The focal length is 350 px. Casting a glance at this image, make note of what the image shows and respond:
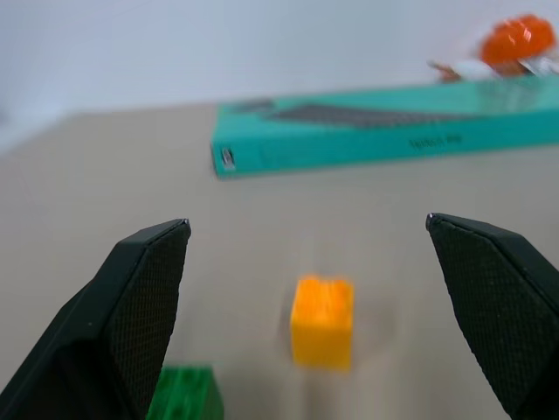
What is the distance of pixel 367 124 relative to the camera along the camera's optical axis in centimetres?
39.0

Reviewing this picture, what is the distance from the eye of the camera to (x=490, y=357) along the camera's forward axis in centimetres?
7.4

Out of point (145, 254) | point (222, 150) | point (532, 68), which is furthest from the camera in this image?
point (532, 68)

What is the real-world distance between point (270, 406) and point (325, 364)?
3.6 cm

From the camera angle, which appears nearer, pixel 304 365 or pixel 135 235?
pixel 135 235

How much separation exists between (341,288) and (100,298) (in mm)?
141

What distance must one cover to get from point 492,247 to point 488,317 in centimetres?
1.6

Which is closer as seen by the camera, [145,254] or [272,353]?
[145,254]

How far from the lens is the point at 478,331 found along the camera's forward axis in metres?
0.078

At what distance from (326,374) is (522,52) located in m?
0.663

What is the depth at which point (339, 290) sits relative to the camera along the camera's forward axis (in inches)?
7.17

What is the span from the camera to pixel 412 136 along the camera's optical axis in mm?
390

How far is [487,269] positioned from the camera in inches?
2.92

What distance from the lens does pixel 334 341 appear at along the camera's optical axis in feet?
0.564

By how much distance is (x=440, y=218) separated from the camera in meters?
0.099

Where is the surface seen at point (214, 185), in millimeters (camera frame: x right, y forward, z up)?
(-72, 382, 27)

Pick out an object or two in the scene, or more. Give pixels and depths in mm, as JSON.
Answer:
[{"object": "green cube", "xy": [184, 404], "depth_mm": 135}, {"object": "yellow-orange cube", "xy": [322, 320], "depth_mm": 169}]

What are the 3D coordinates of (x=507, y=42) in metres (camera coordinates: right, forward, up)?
(0.391, 0.586, 0.289)
